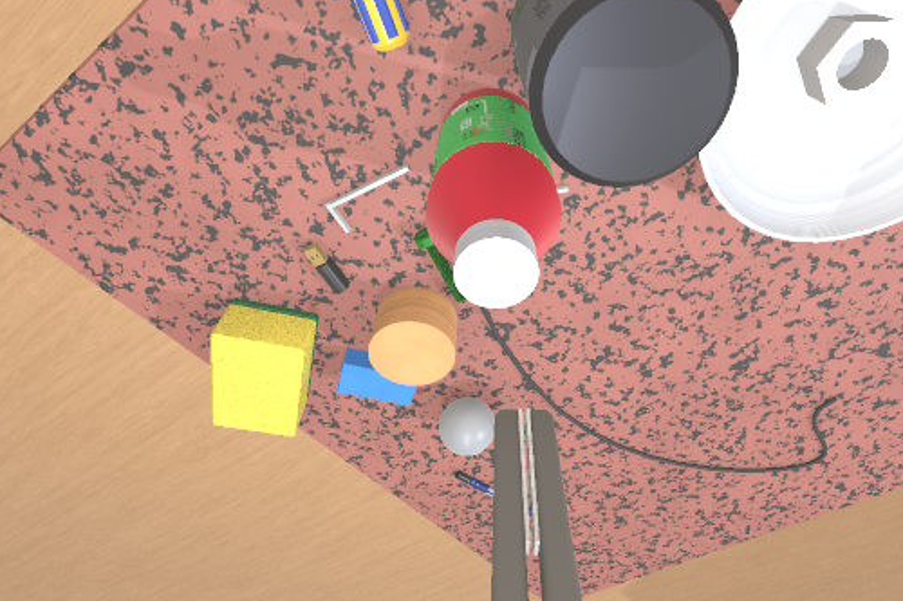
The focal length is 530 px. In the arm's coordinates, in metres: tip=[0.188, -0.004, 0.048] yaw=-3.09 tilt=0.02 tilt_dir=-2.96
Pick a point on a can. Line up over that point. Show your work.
Can: at (622, 67)
Spot straight below the gripper: (511, 274)
Error right in the image ~ 0.032 m
Error up in the image ~ 0.067 m
Image right, in the arm's axes = (cos(yaw), sin(yaw)) = (cos(-3.09), sin(-3.09)) = (-0.999, -0.052)
Image up, in the arm's axes = (-sin(yaw), cos(yaw)) = (0.052, -0.999)
Move = error right * image right + error up * image up = 0.032 * (-0.999, -0.052) + 0.067 * (0.052, -0.999) = (-0.028, -0.069) m
Target = tip + move = (0.188, -0.004) + (-0.028, -0.069) = (0.160, -0.073) m
Distance to move = sqrt((-0.028)**2 + (-0.069)**2) = 0.074 m
Lined up already (within 0.02 m)? 0.074 >= 0.02, so no
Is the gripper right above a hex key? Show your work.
Hex key: at (360, 192)
Spot straight below the gripper: (511, 274)
Error right in the image ~ -0.080 m
Error up in the image ~ -0.031 m, after correcting for the viewing angle (in raw pixels, the point is above the landing spot)
Image right, in the arm's axes = (cos(yaw), sin(yaw)) = (cos(-3.09), sin(-3.09)) = (-0.999, -0.052)
Image up, in the arm's axes = (-sin(yaw), cos(yaw)) = (0.052, -0.999)
Move = error right * image right + error up * image up = -0.080 * (-0.999, -0.052) + (-0.031) * (0.052, -0.999) = (0.078, 0.035) m
Target = tip + move = (0.188, -0.004) + (0.078, 0.035) = (0.266, 0.031) m
Distance to move = sqrt(0.078**2 + 0.035**2) = 0.085 m
Lined up (within 0.02 m)? 0.085 >= 0.02, so no
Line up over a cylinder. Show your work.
Cylinder: at (414, 336)
Spot straight below the gripper: (511, 274)
Error right in the image ~ -0.051 m
Error up in the image ~ -0.115 m
Image right, in the arm's axes = (cos(yaw), sin(yaw)) = (cos(-3.09), sin(-3.09)) = (-0.999, -0.052)
Image up, in the arm's axes = (-sin(yaw), cos(yaw)) = (0.052, -0.999)
Move = error right * image right + error up * image up = -0.051 * (-0.999, -0.052) + (-0.115) * (0.052, -0.999) = (0.045, 0.118) m
Target = tip + move = (0.188, -0.004) + (0.045, 0.118) = (0.233, 0.114) m
Distance to move = sqrt(0.045**2 + 0.118**2) = 0.126 m
Lined up already (within 0.02 m)? 0.126 >= 0.02, so no
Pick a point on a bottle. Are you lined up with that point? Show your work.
Bottle: at (492, 197)
Spot straight below the gripper: (511, 274)
Error right in the image ~ -0.006 m
Error up in the image ~ 0.018 m
Image right, in the arm's axes = (cos(yaw), sin(yaw)) = (cos(-3.09), sin(-3.09)) = (-0.999, -0.052)
Image up, in the arm's axes = (-sin(yaw), cos(yaw)) = (0.052, -0.999)
Move = error right * image right + error up * image up = -0.006 * (-0.999, -0.052) + 0.018 * (0.052, -0.999) = (0.007, -0.018) m
Target = tip + move = (0.188, -0.004) + (0.007, -0.018) = (0.195, -0.022) m
Distance to move = sqrt(0.007**2 + (-0.018)**2) = 0.019 m
Lined up (within 0.02 m)? 0.019 < 0.02, so yes
